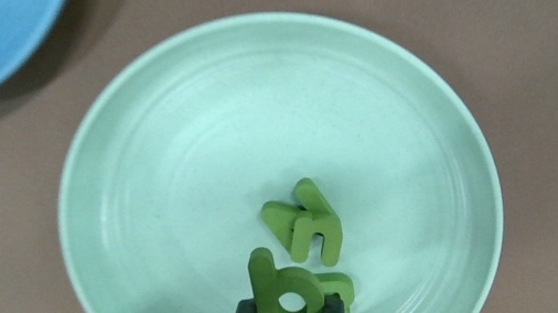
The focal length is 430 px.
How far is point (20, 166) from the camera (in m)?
0.211
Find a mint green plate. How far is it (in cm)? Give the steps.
Pixel: (244, 106)
Opposite edges: (60, 197), (499, 184)
Span in pixels = √((499 - 60)² + (197 - 184)²) = 439 px
Real span ≈ 18.8 cm
Depth = focal length · real span / span in pixels = 430 · 18.8 / 439 = 18.4 cm
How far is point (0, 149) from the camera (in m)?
0.208
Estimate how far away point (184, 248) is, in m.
0.216
